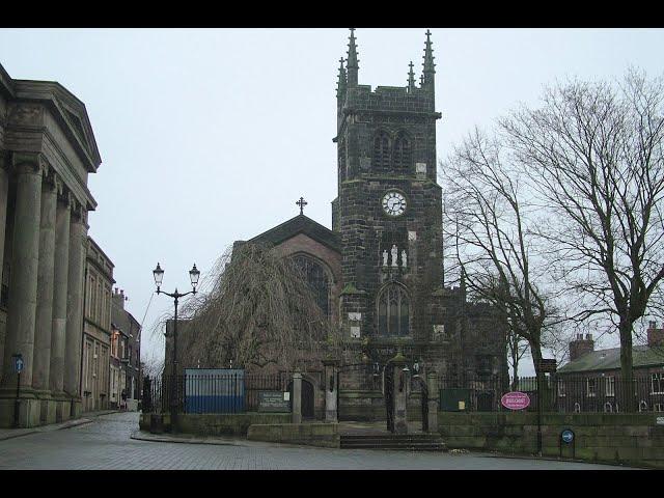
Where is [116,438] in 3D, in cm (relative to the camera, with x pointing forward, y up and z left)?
(2453, -549, 624)

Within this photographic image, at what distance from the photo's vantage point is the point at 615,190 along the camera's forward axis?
3084 cm

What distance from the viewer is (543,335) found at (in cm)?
4728

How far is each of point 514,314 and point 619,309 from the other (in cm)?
426

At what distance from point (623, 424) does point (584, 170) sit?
976cm

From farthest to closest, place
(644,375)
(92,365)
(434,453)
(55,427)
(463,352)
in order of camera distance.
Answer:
(644,375) > (92,365) > (463,352) > (55,427) > (434,453)

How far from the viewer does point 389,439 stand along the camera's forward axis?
24.9 metres

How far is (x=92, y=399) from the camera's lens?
51125 millimetres

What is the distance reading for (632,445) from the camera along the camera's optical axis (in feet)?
85.9

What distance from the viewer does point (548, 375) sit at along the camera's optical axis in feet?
113

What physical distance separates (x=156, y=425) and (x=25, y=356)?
509 centimetres

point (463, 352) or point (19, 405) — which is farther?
point (463, 352)

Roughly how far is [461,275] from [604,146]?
7.63 m

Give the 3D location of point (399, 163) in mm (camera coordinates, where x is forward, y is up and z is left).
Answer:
(53875, 5449, -4327)

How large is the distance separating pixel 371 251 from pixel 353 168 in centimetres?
544

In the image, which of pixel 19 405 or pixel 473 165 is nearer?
pixel 19 405

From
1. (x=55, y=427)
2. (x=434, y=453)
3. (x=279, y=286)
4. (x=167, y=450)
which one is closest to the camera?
(x=167, y=450)

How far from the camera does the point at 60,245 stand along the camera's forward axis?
113 feet

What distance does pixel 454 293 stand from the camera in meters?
46.2

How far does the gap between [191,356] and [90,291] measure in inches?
773

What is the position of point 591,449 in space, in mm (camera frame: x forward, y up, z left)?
(26062, -6183, -8005)

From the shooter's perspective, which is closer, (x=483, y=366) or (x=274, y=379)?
(x=274, y=379)

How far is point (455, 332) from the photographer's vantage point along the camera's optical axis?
45312 millimetres
